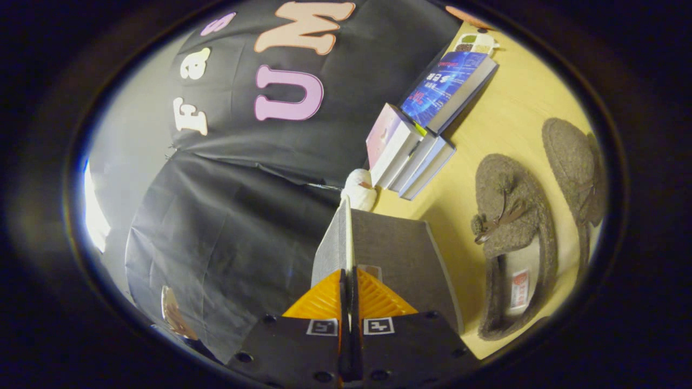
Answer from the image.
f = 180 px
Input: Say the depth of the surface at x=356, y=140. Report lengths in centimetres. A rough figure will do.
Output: 76cm.
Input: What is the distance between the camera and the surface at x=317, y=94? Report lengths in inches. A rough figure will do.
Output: It's roughly 22in from the lens.
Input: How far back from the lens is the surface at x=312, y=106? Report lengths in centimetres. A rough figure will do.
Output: Its depth is about 61cm.
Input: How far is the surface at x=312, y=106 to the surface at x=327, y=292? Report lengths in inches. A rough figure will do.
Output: Around 29in, point to point.
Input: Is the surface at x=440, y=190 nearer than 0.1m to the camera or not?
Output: no
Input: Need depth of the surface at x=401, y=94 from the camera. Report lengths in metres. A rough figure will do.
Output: Roughly 0.56m.
